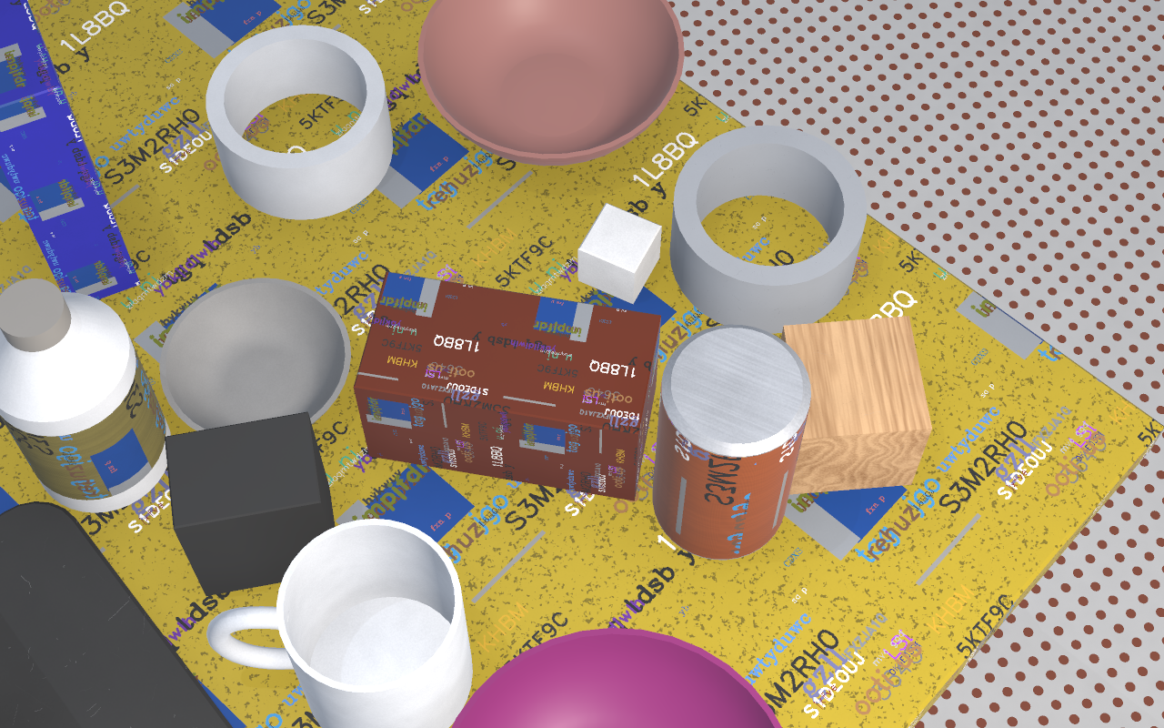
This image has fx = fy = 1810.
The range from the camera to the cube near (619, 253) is 932 millimetres.
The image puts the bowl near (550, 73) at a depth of 1025 millimetres.
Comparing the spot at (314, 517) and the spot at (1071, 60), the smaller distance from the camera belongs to the spot at (314, 517).
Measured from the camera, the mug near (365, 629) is 863 millimetres away.
